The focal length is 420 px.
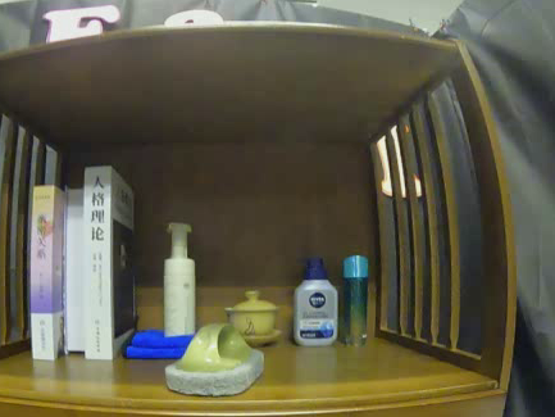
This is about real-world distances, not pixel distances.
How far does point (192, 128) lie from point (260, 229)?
210 mm

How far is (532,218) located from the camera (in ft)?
3.554

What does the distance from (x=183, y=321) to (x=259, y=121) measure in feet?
1.119

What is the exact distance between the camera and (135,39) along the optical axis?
0.355m

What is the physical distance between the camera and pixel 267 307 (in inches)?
21.80

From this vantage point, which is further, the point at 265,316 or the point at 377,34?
the point at 265,316

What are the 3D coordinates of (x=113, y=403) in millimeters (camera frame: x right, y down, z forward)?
(-123, 170, 271)

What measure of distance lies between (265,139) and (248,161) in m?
0.054

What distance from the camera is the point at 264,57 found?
1.368 ft

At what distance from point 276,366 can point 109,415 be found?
20.4cm

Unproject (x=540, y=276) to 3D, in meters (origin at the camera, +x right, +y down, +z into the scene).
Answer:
(0.752, 0.159, 0.998)

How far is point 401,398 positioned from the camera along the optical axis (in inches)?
11.86

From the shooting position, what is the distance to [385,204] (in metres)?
0.681

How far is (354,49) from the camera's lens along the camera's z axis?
40.1 cm

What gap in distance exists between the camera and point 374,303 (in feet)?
2.172

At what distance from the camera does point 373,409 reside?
0.286 m

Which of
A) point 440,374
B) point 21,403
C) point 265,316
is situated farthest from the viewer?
point 265,316

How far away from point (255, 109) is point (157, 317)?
15.08 inches

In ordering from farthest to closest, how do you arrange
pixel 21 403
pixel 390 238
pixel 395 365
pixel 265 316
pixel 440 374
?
pixel 390 238
pixel 265 316
pixel 395 365
pixel 440 374
pixel 21 403

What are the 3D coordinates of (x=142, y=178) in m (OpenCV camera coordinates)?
(-0.218, -0.061, 0.671)

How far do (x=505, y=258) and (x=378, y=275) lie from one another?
0.346 meters

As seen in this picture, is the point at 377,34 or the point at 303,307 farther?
the point at 303,307

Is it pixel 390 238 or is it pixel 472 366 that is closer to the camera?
pixel 472 366
